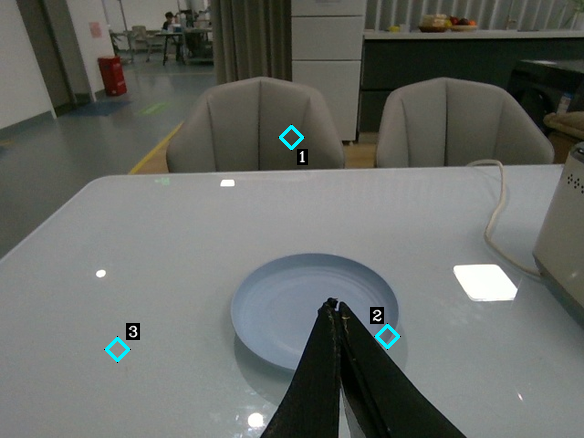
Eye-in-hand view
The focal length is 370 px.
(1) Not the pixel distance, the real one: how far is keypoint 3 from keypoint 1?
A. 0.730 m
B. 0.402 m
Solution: A
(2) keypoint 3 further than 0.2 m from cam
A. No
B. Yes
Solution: B
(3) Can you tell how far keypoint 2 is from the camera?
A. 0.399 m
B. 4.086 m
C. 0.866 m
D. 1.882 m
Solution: A
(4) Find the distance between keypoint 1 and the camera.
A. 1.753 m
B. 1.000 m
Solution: B
